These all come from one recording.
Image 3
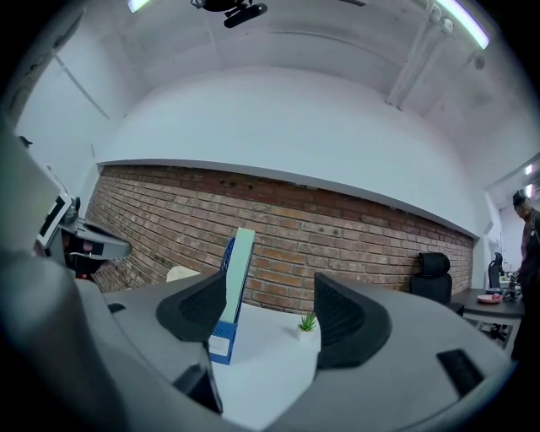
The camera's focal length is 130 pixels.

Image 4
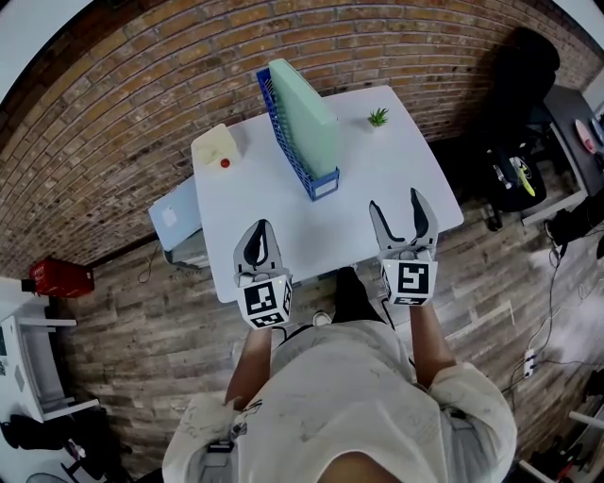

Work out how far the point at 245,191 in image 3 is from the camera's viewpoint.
735 mm
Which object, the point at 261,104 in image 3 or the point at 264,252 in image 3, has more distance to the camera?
the point at 261,104 in image 3
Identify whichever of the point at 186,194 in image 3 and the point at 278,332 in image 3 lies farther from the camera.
the point at 186,194 in image 3
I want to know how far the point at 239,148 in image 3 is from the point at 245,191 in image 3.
246 mm
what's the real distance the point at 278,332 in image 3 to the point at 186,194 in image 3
914 mm
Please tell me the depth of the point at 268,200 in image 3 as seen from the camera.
716 mm
